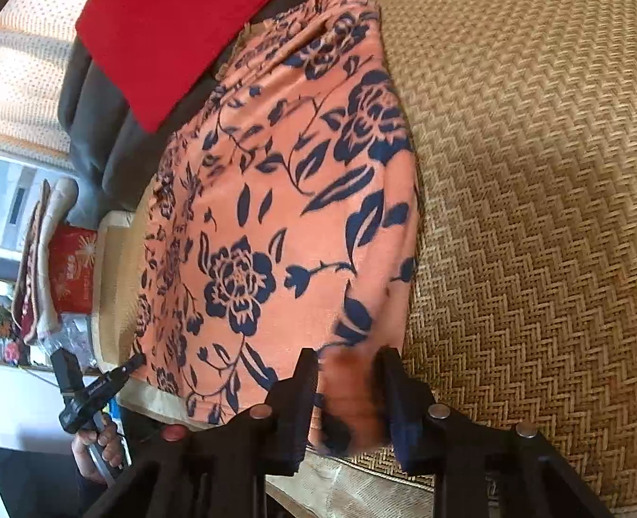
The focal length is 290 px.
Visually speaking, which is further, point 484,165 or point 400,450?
point 484,165

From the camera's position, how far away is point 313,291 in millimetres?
145

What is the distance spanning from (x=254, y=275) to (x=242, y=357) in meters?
0.054

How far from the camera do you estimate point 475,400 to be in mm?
87

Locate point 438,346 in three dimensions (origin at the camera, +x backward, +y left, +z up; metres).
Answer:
(-0.104, -0.046, -0.034)

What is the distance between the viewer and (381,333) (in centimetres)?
11.5

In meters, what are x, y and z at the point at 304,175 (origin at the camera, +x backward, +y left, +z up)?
(-0.168, 0.009, 0.049)

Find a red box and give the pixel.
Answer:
[72,271]

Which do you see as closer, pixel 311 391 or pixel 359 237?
pixel 311 391

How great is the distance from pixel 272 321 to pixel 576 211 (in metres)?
0.157

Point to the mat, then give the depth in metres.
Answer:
(553, 181), 0.081 metres

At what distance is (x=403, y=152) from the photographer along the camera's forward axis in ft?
0.403

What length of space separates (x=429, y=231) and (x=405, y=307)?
34mm

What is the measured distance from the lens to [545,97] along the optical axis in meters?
0.084

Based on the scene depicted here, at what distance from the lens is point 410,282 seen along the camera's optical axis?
117mm

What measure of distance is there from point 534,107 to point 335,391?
15.0 cm

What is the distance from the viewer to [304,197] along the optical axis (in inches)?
6.43

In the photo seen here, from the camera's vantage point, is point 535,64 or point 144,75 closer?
point 535,64

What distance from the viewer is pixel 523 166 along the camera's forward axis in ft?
0.295
